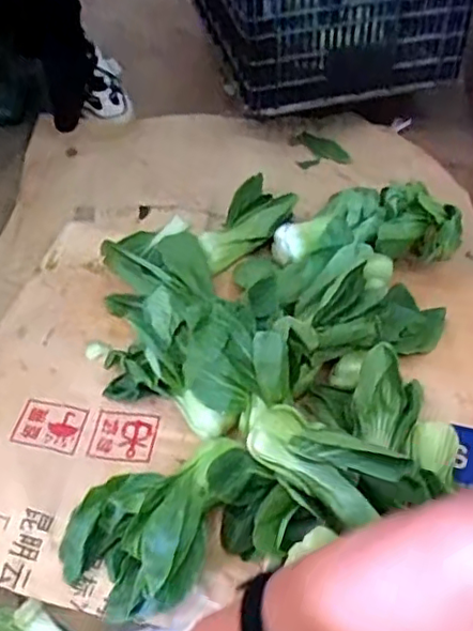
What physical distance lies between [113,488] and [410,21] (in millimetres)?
827

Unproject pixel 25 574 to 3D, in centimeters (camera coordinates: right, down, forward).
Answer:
(-20.8, 25.7, 63.5)

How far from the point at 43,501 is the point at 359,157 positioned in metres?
0.764

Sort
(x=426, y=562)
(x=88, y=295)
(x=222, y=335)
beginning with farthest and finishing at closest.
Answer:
(x=88, y=295) → (x=222, y=335) → (x=426, y=562)

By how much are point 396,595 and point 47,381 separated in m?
0.591

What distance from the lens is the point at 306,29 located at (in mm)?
983

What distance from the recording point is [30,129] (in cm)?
113.4

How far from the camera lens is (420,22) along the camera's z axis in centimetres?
101.8

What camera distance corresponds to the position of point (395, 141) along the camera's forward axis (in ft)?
3.743

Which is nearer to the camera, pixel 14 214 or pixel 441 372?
pixel 441 372

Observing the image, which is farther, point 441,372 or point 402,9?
point 402,9

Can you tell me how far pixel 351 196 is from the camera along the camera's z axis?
0.891 m

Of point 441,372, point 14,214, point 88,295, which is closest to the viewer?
point 441,372

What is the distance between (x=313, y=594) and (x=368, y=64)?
932 mm

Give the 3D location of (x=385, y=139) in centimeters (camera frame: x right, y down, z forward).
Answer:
(26.6, -31.0, 114.4)

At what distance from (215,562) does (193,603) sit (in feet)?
0.154

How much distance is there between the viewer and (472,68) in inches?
41.83

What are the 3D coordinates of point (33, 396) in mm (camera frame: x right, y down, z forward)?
(-243, 99, 786)

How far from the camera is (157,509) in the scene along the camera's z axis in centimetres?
61.4

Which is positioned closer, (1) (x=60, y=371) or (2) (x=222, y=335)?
(2) (x=222, y=335)

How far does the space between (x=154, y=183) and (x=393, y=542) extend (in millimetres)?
894

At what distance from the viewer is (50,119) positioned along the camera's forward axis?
1.115 m

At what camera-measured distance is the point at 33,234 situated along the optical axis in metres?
0.994
